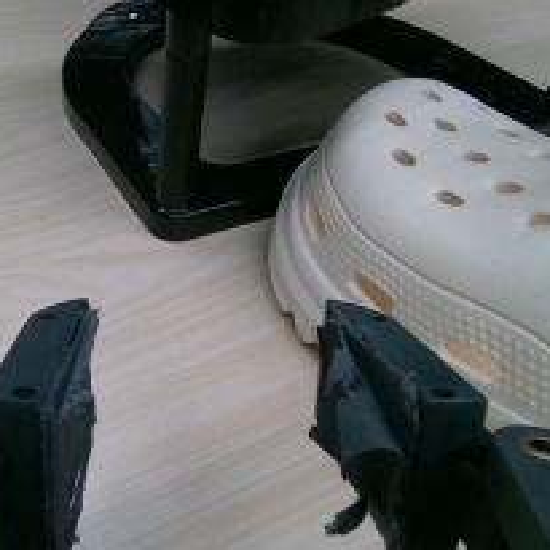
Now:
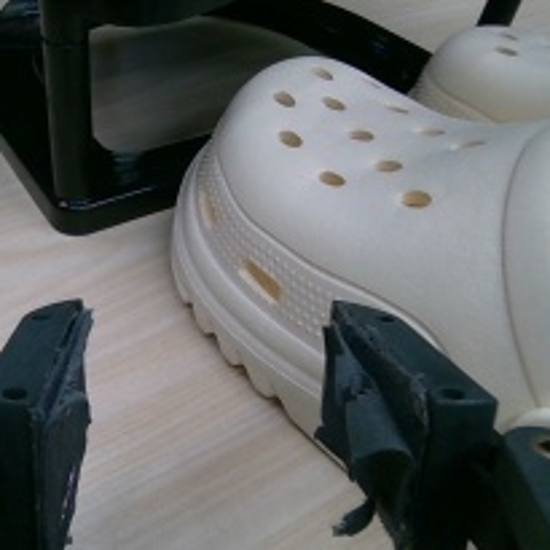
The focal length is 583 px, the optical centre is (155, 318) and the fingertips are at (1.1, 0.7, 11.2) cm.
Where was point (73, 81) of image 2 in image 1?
[188, 94]
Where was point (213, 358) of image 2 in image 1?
[314, 366]
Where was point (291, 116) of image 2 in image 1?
[402, 136]
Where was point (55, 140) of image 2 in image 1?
[163, 149]
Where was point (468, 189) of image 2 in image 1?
out of view
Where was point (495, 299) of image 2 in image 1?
out of view
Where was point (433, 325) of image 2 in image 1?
out of view
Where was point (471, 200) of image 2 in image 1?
out of view
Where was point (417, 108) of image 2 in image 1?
[528, 133]
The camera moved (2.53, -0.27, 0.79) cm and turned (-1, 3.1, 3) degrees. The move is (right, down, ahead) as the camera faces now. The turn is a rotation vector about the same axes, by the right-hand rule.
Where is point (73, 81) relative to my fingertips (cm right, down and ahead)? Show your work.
In image 1: (188, 94)
Lens distortion: small
With the camera's turn undone = (188, 94) rotated by (1, -3.1, -3) degrees = (144, 82)
Disparity in x = 144 - 73 = 71 px
Pixels from centre = 144 - 155 = -11 px
Depth = (focal length × move right - pixels from centre × move ahead) / disparity = (583 × 2.53 - (-11) × 0.79) / 71 = (1474.99 - (-8.69)) / 71 = 1483.68 / 71 = 20.9 cm
Right of the camera = (x - centre x) × depth / focal length = (73 - 155) × 20.9 / 583 = -2.9 cm
Down from the camera = (y - centre y) × depth / focal length = (81 - 318) × 20.9 / 583 = -8.5 cm
From the fingertips = (right, down, depth) - fingertips = (-2.9, -8.5, 20.9) - (1.1, 0.7, 11.2) = (-4.0, -9.2, 9.7) cm
Between the fingers? no
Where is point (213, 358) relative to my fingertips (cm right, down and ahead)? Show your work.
In image 1: (314, 366)
Lens distortion: small
With the camera's turn undone = (314, 366) rotated by (1, -3.1, -3) degrees = (282, 348)
Disparity in x = 282 - 213 = 69 px
Pixels from centre = 282 - 155 = 127 px
Depth = (focal length × move right - pixels from centre × move ahead) / disparity = (583 × 2.53 - 127 × 0.79) / 69 = (1474.99 - 100.33) / 69 = 1374.66 / 69 = 19.9 cm
Right of the camera = (x - centre x) × depth / focal length = (213 - 155) × 19.9 / 583 = 2.0 cm
Down from the camera = (y - centre y) × depth / focal length = (358 - 318) × 19.9 / 583 = 1.4 cm
From the fingertips = (right, down, depth) - fingertips = (2.0, 1.4, 19.9) - (1.1, 0.7, 11.2) = (0.9, 0.7, 8.7) cm
Between the fingers? no
